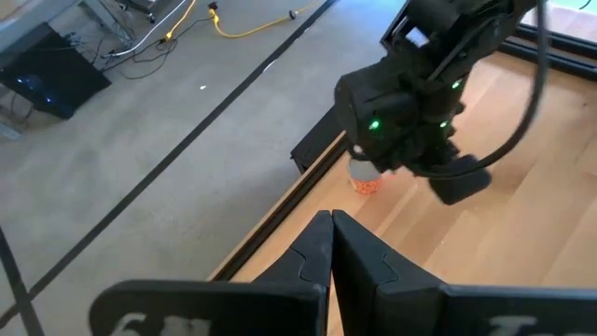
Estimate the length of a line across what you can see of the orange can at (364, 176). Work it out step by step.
Actual size ~ 5.3 cm
Opposite edges: (350, 176), (381, 176)
Size in pixels = 381 - 350 = 31 px
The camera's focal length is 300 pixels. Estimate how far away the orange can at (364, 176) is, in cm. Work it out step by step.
Depth = focal length * actual size / size in pixels = 300 * 5.3 / 31 = 51.3 cm
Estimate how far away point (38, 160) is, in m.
2.31
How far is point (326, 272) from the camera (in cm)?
6.3
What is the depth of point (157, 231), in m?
1.71
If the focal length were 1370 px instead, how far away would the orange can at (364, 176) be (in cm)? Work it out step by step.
Depth = focal length * actual size / size in pixels = 1370 * 5.3 / 31 = 234.2 cm
